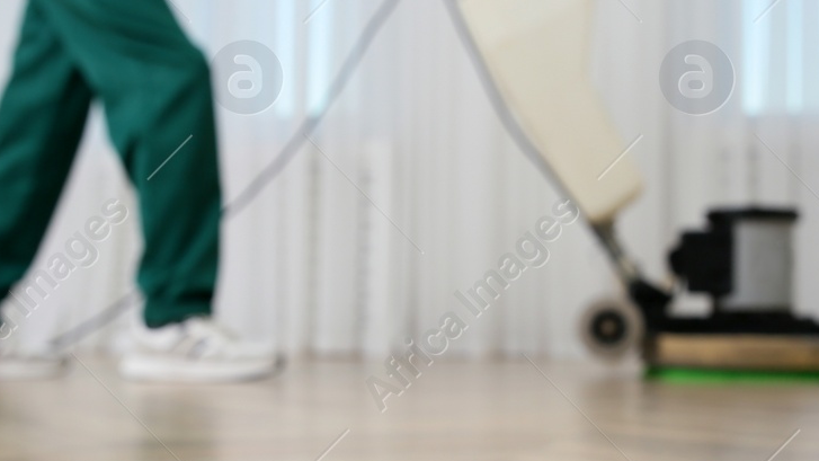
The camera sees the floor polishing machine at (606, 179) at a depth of 7.2 feet.
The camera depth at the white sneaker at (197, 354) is 6.8 feet.
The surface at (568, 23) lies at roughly 7.0 feet from the camera.
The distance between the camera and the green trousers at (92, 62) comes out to 6.6 feet.
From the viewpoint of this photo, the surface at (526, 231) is 10.4 feet away.
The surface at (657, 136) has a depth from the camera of 10.2 feet.
